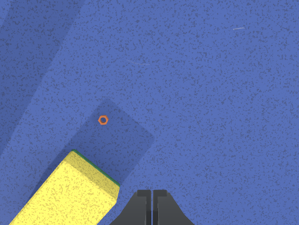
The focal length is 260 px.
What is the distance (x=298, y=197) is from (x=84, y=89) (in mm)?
278

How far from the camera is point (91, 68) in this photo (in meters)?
0.276

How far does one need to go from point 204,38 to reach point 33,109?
0.657ft

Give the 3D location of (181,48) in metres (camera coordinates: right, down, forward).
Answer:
(0.033, -0.068, 0.272)

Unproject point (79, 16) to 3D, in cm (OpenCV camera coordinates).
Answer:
(-7.2, -9.9, 26.6)

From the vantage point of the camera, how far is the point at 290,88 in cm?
28.0

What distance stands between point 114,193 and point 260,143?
17.2cm

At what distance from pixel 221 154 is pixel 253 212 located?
84mm

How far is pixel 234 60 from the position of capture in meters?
0.275

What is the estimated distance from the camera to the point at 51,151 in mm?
294

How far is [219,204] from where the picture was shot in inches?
12.06

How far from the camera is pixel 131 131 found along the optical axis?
0.289 metres

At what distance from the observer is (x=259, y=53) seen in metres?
0.273

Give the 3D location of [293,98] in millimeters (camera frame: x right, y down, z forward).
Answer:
(158, -15, 282)

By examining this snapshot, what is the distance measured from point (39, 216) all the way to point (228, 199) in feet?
0.690

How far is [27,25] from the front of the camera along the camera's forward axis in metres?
0.268

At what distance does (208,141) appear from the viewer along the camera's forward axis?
29.2 centimetres
